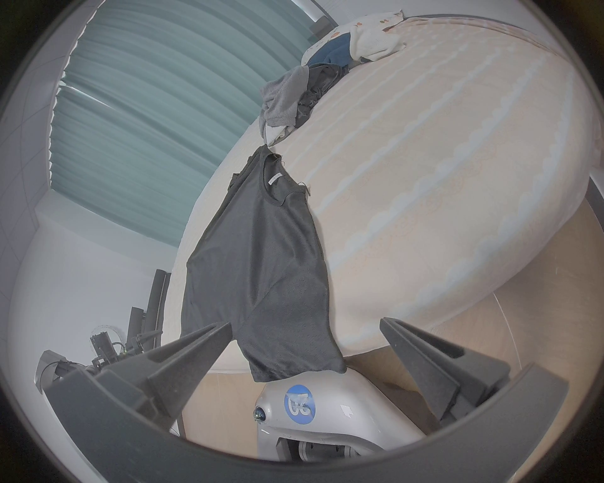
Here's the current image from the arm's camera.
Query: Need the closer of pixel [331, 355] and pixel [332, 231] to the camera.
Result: Pixel [331, 355]
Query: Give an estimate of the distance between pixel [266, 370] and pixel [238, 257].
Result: ~20.9 centimetres
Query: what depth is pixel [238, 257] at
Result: ~31.3 centimetres
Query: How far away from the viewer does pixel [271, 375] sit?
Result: ~17.8 centimetres
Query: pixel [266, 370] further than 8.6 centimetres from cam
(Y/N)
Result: Y
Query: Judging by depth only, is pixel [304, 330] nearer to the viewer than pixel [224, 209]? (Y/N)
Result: Y
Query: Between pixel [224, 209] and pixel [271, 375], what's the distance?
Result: ~48.3 centimetres
